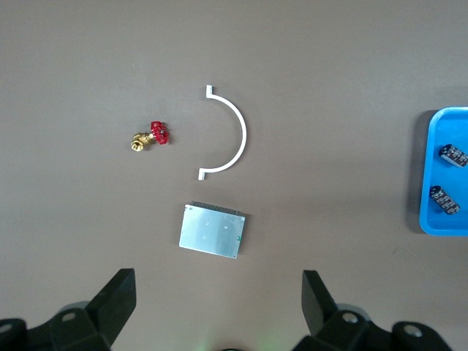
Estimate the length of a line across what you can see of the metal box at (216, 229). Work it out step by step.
True span ≈ 12.9 cm
Opposite edges: (183, 223), (241, 235)
Span in pixels = √((241 - 183)² + (235 - 223)²) = 59 px
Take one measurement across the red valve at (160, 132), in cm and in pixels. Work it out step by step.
True span ≈ 4.7 cm
Opposite edges: (155, 122), (165, 142)
Span in pixels = √((165 - 155)² + (142 - 122)²) = 22 px
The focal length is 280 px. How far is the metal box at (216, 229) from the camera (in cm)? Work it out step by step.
Depth = focal length · true span / span in pixels = 280 · 12.9 / 59 = 61.2 cm
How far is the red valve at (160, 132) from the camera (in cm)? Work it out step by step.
Depth = focal length · true span / span in pixels = 280 · 4.7 / 22 = 59.8 cm
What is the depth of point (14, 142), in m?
0.639
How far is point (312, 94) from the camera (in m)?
0.585
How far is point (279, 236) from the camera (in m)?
0.641
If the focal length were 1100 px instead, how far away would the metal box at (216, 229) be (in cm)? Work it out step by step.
Depth = focal length · true span / span in pixels = 1100 · 12.9 / 59 = 240.5 cm
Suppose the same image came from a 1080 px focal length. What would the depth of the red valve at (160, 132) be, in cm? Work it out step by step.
Depth = focal length · true span / span in pixels = 1080 · 4.7 / 22 = 230.7 cm
